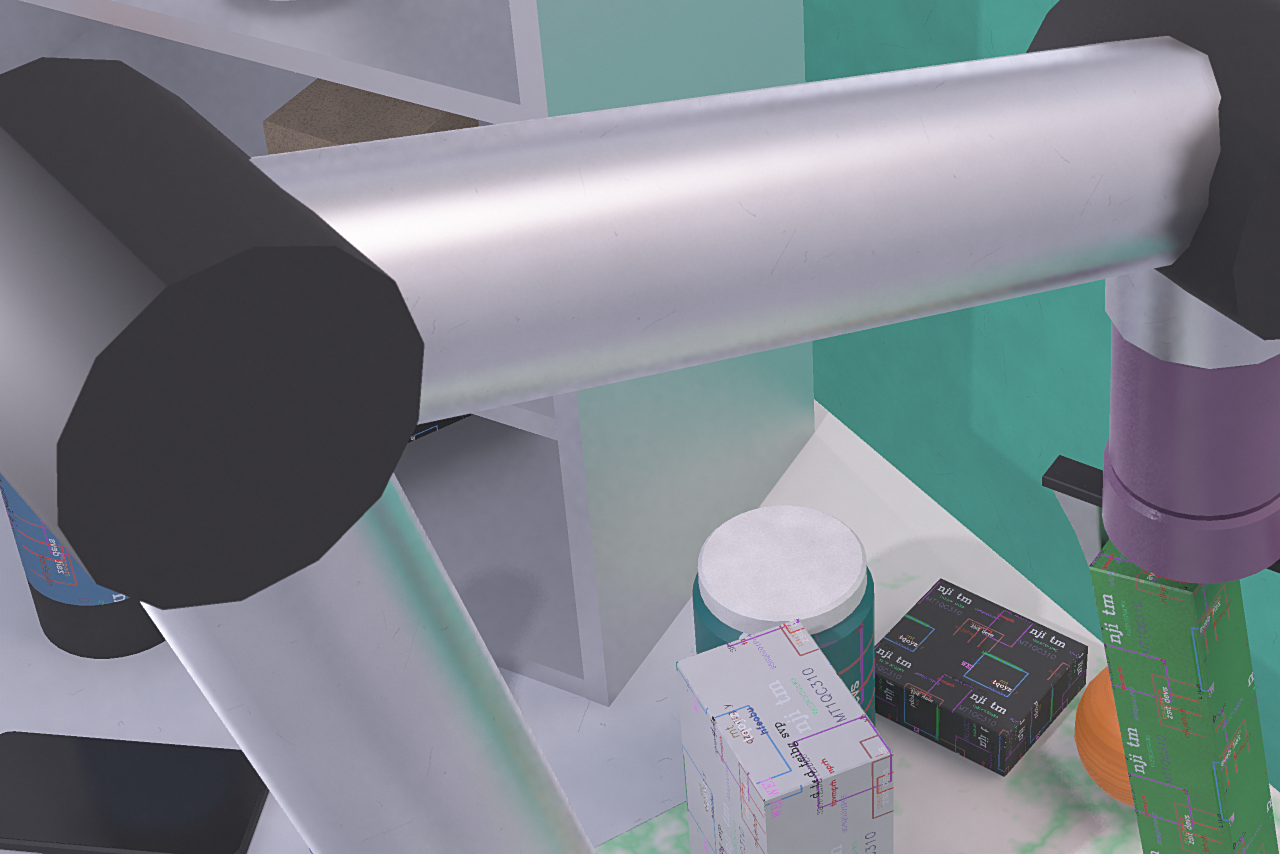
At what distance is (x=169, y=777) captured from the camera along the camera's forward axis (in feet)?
4.31

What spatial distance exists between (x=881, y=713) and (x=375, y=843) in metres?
0.61

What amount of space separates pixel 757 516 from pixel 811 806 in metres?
0.18

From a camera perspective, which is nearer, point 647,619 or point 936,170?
point 936,170

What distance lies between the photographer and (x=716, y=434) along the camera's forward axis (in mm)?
1370

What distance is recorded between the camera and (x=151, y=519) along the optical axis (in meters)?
0.60

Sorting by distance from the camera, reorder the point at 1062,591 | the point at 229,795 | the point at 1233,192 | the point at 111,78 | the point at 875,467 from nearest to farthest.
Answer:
the point at 111,78 < the point at 1233,192 < the point at 229,795 < the point at 875,467 < the point at 1062,591

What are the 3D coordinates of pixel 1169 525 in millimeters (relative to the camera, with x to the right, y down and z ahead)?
(195, 36, 955)

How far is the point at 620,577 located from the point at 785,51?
279 mm

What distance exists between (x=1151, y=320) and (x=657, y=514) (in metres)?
0.47

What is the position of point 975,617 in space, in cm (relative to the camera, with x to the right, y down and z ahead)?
(17.3, 9.8, 133.5)

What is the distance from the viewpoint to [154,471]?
1.955ft

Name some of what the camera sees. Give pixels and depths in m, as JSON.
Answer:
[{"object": "box", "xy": [975, 676], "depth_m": 1.303}]

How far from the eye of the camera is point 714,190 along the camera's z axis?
0.70m

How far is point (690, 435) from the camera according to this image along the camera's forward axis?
1340 mm

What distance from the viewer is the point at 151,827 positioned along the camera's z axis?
1.29 m

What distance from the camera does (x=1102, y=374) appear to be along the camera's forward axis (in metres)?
1.64

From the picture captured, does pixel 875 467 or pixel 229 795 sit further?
pixel 875 467
